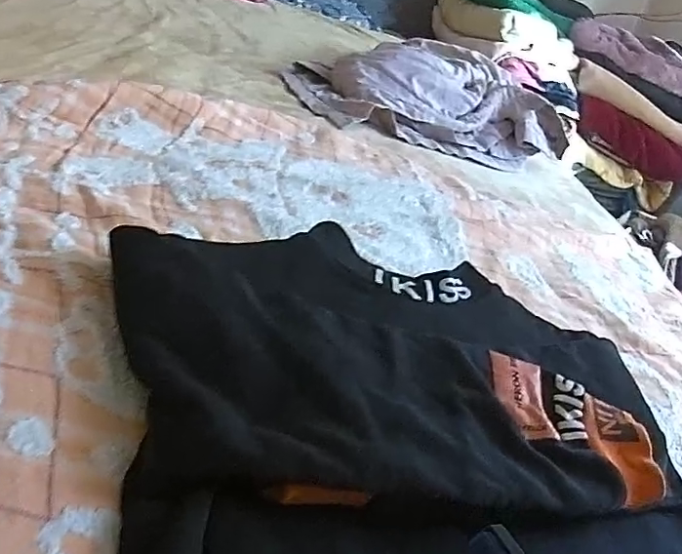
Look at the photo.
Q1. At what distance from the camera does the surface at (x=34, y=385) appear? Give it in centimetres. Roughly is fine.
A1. 24cm

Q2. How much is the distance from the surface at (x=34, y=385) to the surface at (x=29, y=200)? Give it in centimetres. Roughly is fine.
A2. 17cm

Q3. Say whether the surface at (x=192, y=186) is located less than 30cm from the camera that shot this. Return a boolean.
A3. false

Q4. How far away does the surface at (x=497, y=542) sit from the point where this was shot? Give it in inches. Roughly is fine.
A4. 4in

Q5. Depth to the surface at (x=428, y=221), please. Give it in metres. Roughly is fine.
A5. 0.58m

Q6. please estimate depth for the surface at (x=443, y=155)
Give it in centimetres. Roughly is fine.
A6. 85cm

